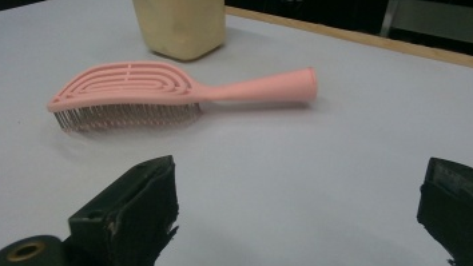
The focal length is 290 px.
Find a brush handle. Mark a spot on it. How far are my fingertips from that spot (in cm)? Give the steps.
Where the fingertips would meet: pixel (291, 173), depth ≈ 11.2 cm
Brush handle: pixel (290, 86), depth ≈ 25.2 cm
Forward = object depth − fingertip depth = 25.2 − 11.2 = 14.0 cm
Right of the fingertips ≈ 1.1 cm
Down from the fingertips ≈ -6.7 cm
Straight-line distance = √(forward² + right² + down²) = √(14.0² + 1.1² + (-6.7)²) = 15.6 cm
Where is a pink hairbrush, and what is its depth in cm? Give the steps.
Position in the image: (127, 92)
Opposite edges: (52, 100), (316, 79)
Span in pixels = √((316 − 52)² + (100 − 79)²) = 265 px
True span ≈ 21.4 cm
Depth = focal length × true span ÷ span in pixels = 290 × 21.4 ÷ 265 = 23.4 cm
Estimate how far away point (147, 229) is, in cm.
7.4
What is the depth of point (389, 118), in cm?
26.6
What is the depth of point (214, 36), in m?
0.350
